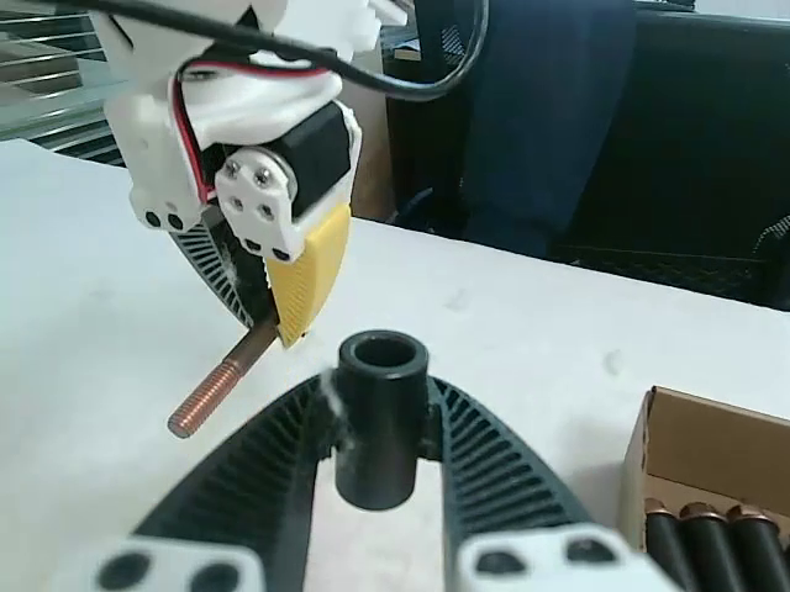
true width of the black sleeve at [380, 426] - 20 millimetres
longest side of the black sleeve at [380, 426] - 42 millimetres
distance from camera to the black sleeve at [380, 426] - 119 millimetres
